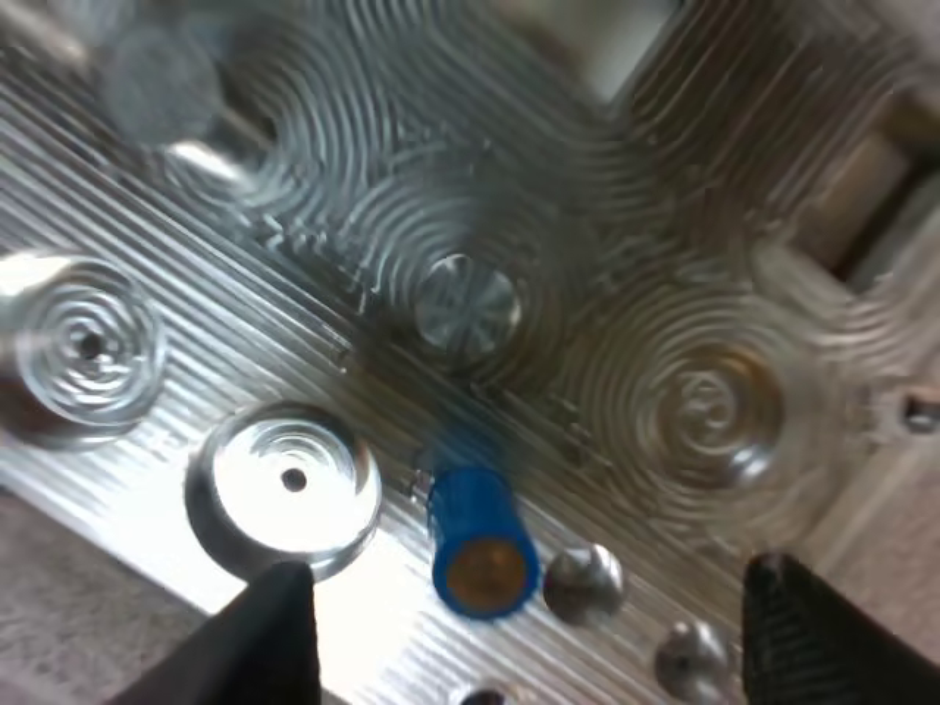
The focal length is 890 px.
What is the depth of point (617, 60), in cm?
17.6
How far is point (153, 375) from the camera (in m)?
0.179
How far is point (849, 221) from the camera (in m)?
0.184
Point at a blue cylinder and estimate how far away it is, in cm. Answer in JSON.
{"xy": [485, 558], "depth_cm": 14.5}
